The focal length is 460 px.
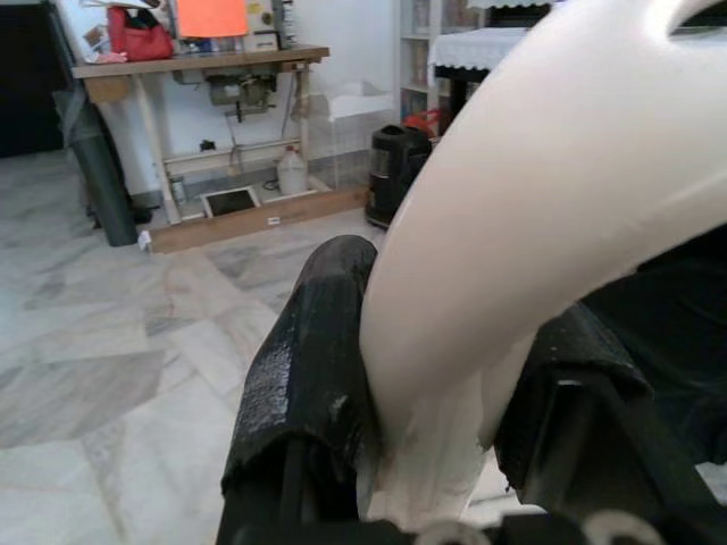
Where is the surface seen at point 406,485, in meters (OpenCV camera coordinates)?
(0.007, 0.036, 0.075)

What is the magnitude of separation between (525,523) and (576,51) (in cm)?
7.2

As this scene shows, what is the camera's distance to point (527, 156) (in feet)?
0.217

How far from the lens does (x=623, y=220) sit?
0.063 meters

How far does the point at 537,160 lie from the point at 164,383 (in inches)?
50.34

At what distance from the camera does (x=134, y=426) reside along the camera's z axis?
1065mm

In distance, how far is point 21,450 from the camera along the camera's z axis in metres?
1.025

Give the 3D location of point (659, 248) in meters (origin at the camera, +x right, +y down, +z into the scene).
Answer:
(0.044, -0.003, 0.069)

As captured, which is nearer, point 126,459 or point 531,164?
point 531,164

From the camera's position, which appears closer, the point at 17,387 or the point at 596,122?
the point at 596,122

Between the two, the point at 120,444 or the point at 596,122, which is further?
the point at 120,444

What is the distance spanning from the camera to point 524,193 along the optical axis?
0.067 m

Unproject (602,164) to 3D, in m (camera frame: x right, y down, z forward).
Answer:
(0.032, -0.014, 0.061)

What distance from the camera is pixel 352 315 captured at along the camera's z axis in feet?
0.231

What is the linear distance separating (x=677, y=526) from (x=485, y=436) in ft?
0.112

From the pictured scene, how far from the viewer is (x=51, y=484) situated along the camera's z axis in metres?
0.951

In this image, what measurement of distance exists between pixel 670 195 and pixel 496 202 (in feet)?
0.073

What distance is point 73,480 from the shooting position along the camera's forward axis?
95.4 cm

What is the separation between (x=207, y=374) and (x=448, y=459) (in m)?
1.233

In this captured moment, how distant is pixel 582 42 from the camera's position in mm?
63
